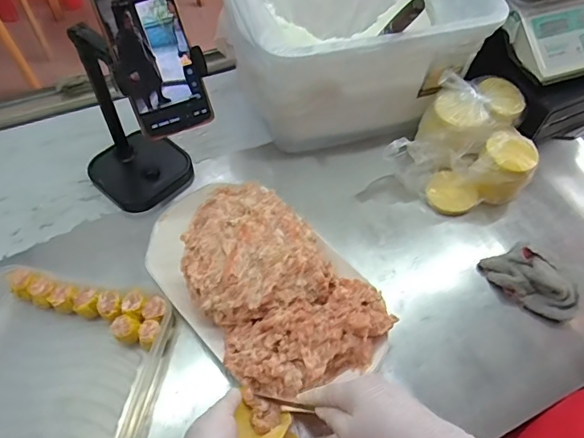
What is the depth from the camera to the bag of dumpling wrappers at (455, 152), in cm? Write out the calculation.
Edge pixels: (388, 149), (538, 150)
Physical span across the line of sight ≈ 22.1 cm
Span in the image = √((538 − 388)² + (150 − 149)²) = 150 px
Focal length ≈ 460 px
Distance = focal length × physical span / span in the image = 460 × 22.1 / 150 = 67.8 cm
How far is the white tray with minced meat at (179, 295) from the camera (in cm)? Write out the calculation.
Edge pixels: (175, 201), (353, 378)
Physical span across the line of sight ≈ 30.2 cm
Span in the image = √((353 − 175)² + (378 − 201)²) = 251 px
Distance = focal length × physical span / span in the image = 460 × 30.2 / 251 = 55.3 cm
